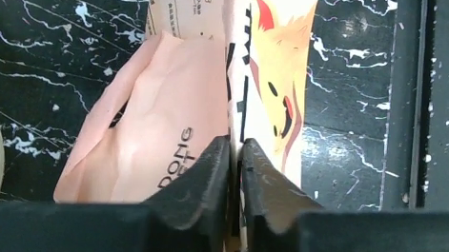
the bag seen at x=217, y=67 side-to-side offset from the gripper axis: 1.0 cm left
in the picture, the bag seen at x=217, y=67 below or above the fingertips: above
